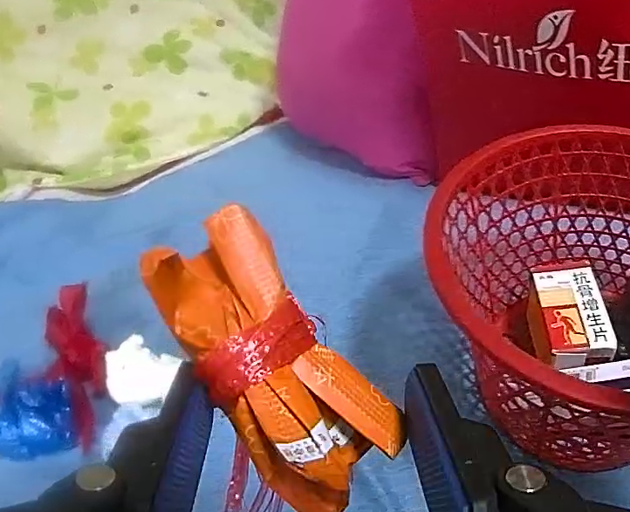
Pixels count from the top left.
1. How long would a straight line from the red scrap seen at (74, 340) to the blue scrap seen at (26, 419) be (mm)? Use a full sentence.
The actual distance between the red scrap seen at (74, 340) and the blue scrap seen at (26, 419) is close to 108 mm.
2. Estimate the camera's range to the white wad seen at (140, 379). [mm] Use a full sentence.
The distance from the camera to the white wad seen at (140, 379) is 422 mm.
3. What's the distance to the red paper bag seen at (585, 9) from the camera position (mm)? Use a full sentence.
The depth of the red paper bag seen at (585, 9) is 346 mm.
